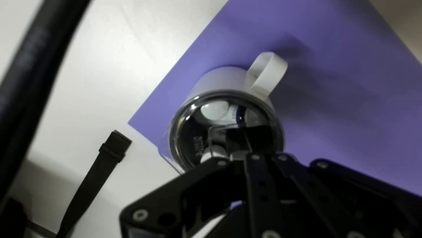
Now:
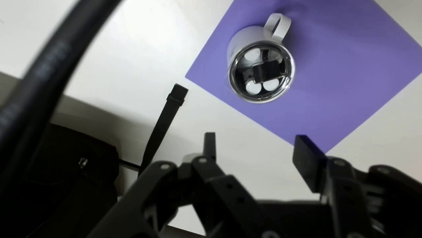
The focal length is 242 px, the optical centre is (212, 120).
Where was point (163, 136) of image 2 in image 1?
[91, 200]
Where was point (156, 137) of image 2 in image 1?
[81, 199]
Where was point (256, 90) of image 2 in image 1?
hidden
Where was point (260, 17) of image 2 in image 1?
[245, 56]
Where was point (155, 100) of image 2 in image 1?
[84, 149]
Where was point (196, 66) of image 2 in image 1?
[146, 110]
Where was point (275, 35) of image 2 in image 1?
[256, 85]
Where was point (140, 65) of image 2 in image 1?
[66, 97]
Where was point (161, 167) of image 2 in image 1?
on the gripper
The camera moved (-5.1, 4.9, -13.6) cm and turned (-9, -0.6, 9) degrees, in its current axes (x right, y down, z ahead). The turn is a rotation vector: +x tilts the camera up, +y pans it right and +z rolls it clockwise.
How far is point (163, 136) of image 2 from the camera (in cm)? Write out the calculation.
In image 1: (91, 200)
Lens distortion: small
With the camera's turn undone = (91, 200) rotated by (9, 0.6, -9) degrees = (110, 176)
Parallax in x = 110 - 163 = -53 px
Pixels from centre = 110 - 212 = -102 px
Depth = (focal length * move right - pixels from centre * move ahead) / parallax = (242 * (-5.1) - (-102) * (-13.6)) / (-53) = (-1234.2 - 1387.2) / (-53) = -2621.4 / (-53) = 49.5 cm
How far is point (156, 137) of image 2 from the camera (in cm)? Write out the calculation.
In image 1: (81, 199)
Lens distortion: small
With the camera's turn undone = (81, 199) rotated by (9, 0.6, -9) degrees = (100, 177)
Parallax in x = 100 - 156 = -56 px
Pixels from centre = 100 - 212 = -112 px
Depth = (focal length * move right - pixels from centre * move ahead) / parallax = (242 * (-5.1) - (-112) * (-13.6)) / (-56) = (-1234.2 - 1523.2) / (-56) = -2757.4 / (-56) = 49.2 cm
